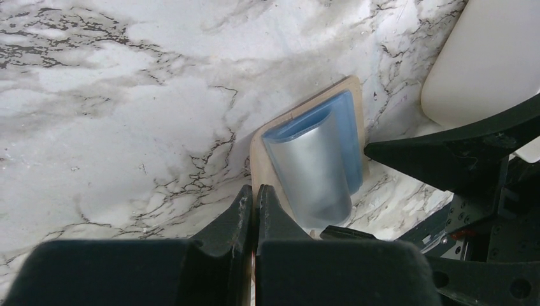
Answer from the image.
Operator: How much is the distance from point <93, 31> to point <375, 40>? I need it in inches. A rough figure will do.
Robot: 7 in or so.
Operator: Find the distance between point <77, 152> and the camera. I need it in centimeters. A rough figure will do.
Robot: That's 14 cm.
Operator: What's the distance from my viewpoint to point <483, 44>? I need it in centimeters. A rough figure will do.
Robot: 20 cm, roughly.
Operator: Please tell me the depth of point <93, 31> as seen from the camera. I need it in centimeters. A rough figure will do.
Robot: Somewhere near 12 cm.
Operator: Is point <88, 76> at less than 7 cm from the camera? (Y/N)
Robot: N
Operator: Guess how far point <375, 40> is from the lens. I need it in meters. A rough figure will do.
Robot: It's about 0.20 m away.
